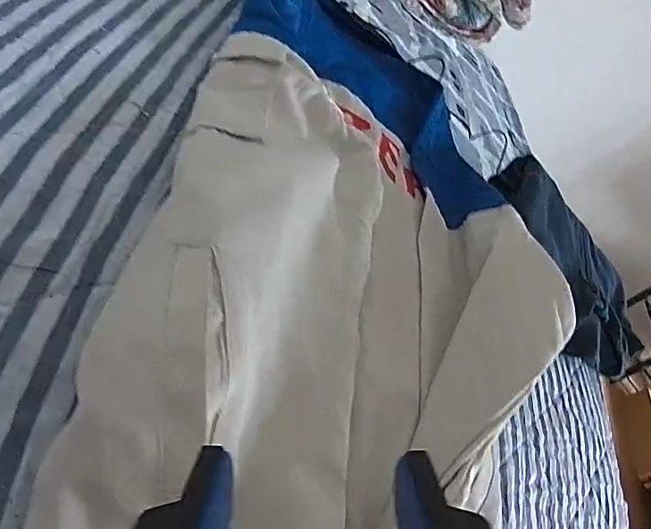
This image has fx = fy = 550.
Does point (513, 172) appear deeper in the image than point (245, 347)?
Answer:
yes
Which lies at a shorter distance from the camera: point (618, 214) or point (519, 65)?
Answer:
point (519, 65)
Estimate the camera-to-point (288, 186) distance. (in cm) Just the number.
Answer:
35.1
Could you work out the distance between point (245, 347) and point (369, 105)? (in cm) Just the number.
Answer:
41.3
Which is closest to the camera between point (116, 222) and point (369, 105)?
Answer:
point (116, 222)
